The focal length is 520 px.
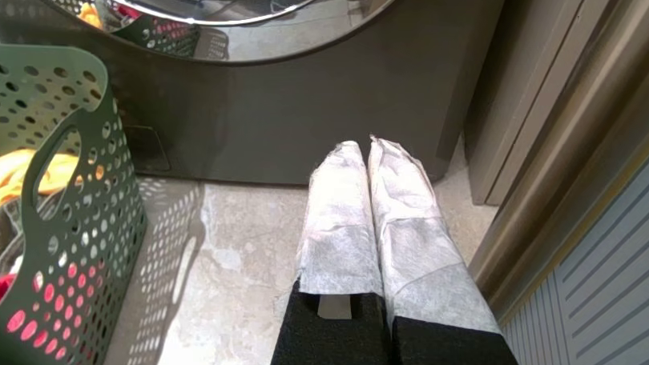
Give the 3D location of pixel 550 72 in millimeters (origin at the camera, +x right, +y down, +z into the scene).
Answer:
(274, -134, 622)

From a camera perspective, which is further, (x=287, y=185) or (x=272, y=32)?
(x=287, y=185)

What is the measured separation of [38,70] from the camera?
0.652 metres

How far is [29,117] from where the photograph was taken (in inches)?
28.20

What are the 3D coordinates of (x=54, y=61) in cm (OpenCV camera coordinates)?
(-33.8, -15.2, 63.7)

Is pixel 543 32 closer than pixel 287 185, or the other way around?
pixel 543 32

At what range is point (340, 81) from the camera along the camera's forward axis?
2.195ft

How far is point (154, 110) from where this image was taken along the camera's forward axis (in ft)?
2.429

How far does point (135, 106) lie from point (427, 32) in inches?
16.66

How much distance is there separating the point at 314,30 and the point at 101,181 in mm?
308

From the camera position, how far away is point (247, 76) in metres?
0.670

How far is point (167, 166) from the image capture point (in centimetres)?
85.7

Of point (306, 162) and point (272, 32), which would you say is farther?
point (306, 162)

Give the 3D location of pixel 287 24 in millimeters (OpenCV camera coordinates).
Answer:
(-43, -177, 573)

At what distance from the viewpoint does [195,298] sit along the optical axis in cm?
77.2

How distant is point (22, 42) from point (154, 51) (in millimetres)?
191

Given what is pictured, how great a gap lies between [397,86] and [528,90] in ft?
0.558

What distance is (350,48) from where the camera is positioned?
62.2 centimetres

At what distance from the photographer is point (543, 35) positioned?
61.0cm

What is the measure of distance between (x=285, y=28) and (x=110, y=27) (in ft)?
0.687

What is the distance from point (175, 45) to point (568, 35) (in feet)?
1.487
